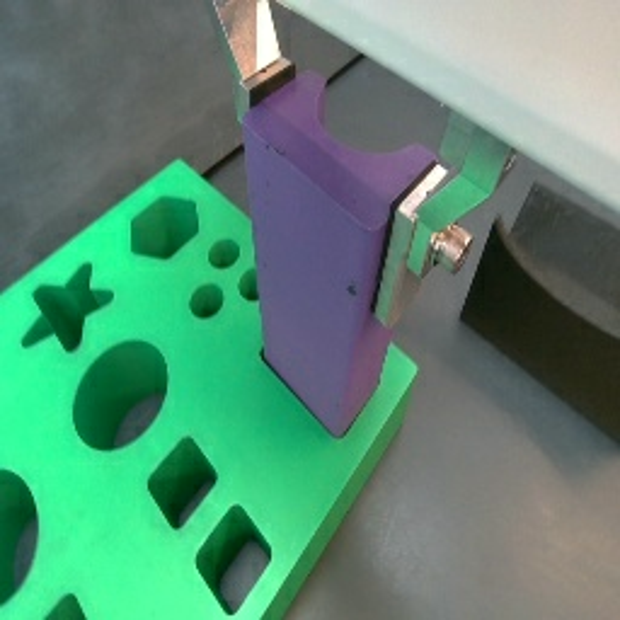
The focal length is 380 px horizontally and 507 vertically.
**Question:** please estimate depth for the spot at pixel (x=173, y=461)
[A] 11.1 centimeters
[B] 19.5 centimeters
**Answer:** B

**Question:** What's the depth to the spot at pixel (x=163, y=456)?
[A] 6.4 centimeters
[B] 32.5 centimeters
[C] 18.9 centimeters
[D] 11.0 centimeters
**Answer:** C

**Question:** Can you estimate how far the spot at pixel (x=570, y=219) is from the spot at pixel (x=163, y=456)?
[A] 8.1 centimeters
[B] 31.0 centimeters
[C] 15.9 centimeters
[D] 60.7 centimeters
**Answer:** B

